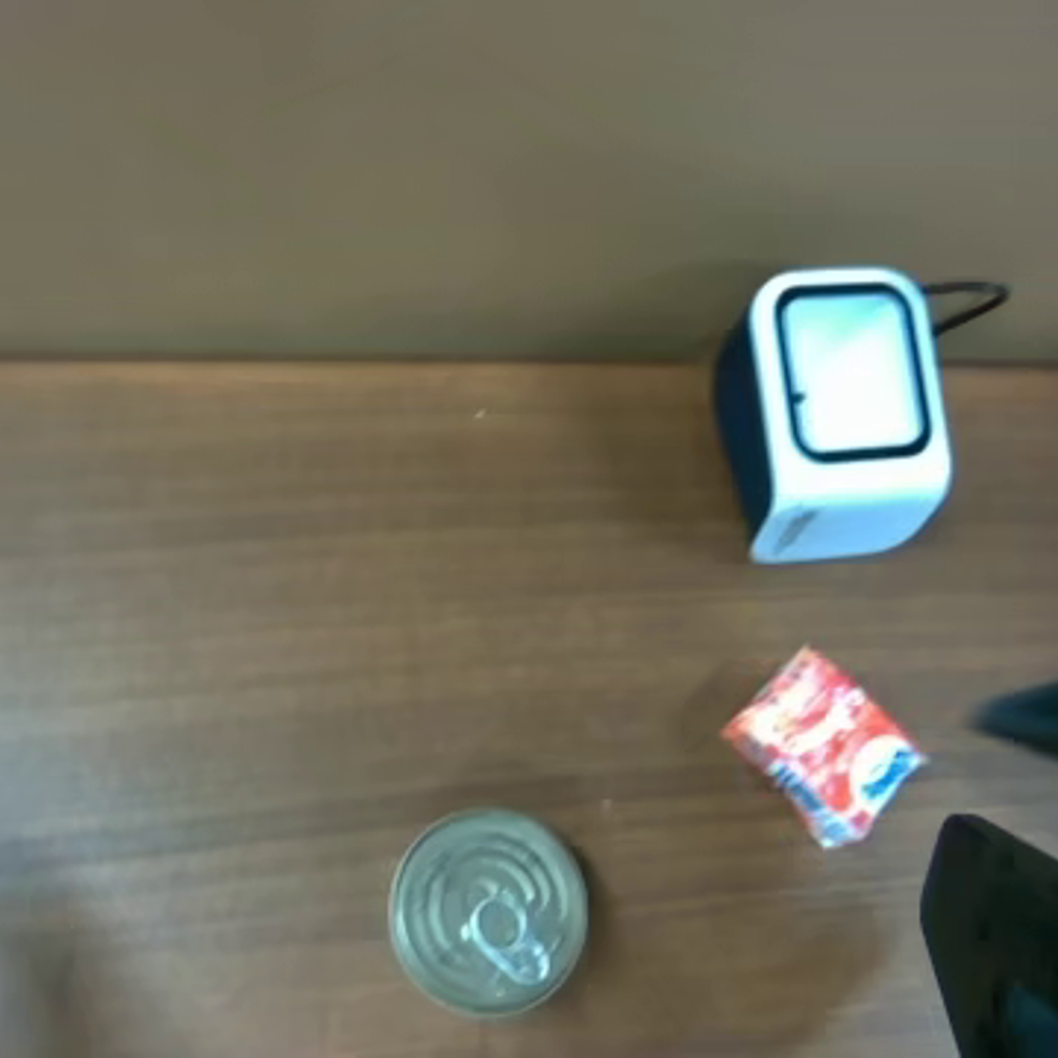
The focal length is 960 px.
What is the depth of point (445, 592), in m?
0.452
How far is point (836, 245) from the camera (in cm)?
47.0
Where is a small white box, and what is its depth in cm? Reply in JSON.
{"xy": [824, 392], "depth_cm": 43.3}
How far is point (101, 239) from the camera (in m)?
0.429
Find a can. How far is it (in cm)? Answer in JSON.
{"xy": [486, 886], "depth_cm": 36.7}
